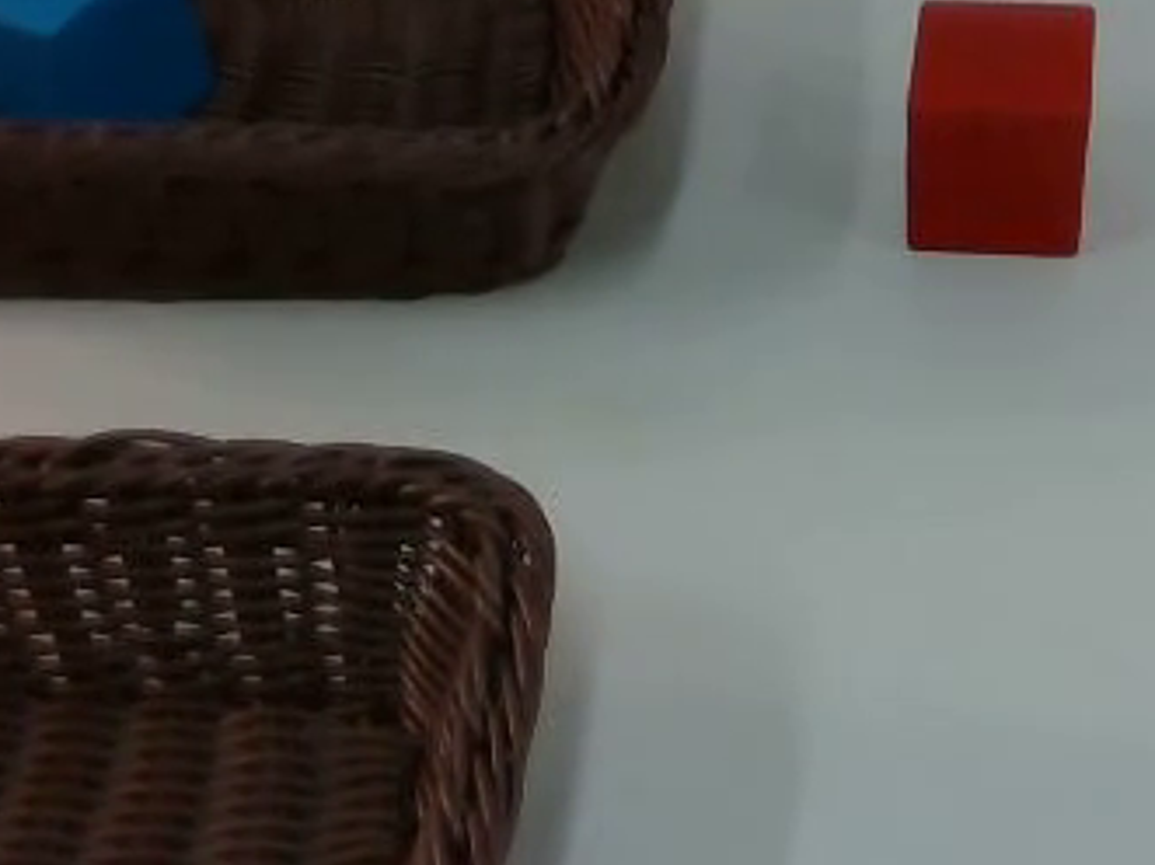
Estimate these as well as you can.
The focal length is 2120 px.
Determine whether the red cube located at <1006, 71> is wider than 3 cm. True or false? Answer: True
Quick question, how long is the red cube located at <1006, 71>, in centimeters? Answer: 6.7 cm
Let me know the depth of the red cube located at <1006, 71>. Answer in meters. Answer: 0.571 m
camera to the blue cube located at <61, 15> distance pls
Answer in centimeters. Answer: 56.5 cm
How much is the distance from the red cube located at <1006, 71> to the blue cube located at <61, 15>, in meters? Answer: 0.250 m
